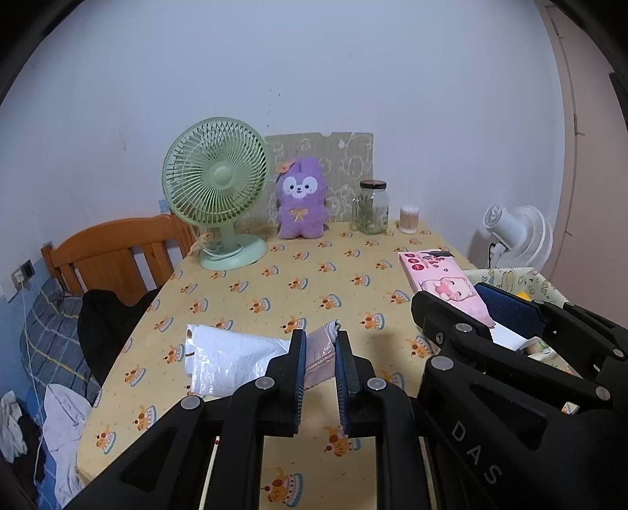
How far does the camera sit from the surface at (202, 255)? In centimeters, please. Around 57.3 centimeters.
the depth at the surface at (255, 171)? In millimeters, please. Around 441 millimeters.
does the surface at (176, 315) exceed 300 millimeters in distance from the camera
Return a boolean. True
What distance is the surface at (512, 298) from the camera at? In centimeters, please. Around 10.2 centimeters.
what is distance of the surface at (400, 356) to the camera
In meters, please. Around 0.292 meters.
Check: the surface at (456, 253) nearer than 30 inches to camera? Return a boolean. True
